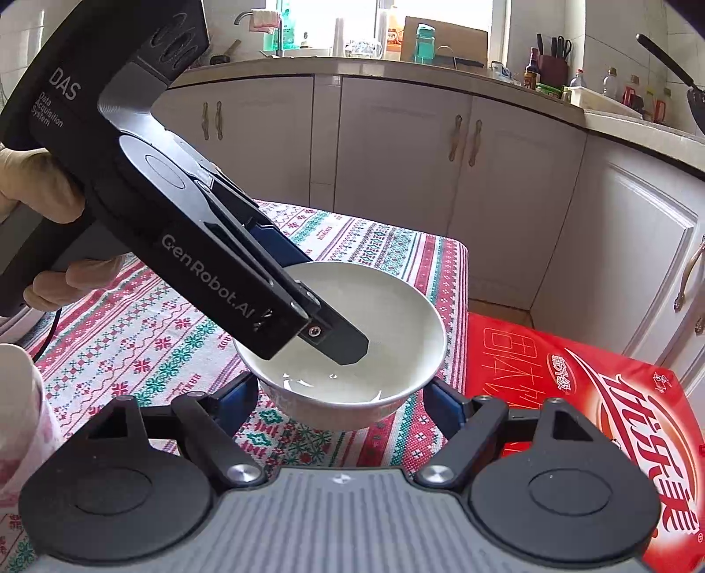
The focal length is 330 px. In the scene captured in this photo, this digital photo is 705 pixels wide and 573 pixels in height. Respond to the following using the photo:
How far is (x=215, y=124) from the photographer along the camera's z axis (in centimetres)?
96.7

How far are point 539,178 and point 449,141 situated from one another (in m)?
0.30

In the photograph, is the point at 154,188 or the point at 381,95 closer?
the point at 154,188

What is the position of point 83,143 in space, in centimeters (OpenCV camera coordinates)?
(-8.0, -5.0, 6.9)

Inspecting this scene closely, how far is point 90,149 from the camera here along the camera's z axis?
69 mm

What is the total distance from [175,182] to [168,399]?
172 mm

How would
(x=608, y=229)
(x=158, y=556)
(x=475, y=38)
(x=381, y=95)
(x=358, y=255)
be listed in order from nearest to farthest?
(x=158, y=556)
(x=358, y=255)
(x=608, y=229)
(x=381, y=95)
(x=475, y=38)

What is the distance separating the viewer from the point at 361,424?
13.1 cm

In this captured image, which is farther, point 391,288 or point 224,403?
point 391,288

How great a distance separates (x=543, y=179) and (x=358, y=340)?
97.8 centimetres

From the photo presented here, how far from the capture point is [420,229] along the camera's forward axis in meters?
1.02

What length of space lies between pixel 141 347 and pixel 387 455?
0.21m

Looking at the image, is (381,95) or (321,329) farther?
(381,95)

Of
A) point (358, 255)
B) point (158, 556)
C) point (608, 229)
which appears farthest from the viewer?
point (608, 229)

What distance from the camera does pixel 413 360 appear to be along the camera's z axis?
0.16 meters

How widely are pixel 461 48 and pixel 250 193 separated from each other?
1.03 m

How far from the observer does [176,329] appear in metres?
0.26

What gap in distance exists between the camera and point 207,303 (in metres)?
0.09

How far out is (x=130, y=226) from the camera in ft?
0.24

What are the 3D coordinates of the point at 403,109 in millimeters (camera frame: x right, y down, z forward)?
(178, -557, 817)

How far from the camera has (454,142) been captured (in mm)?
833

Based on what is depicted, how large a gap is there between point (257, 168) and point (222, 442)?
1121mm

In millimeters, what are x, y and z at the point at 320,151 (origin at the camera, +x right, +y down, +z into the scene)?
(-68, -477, 955)
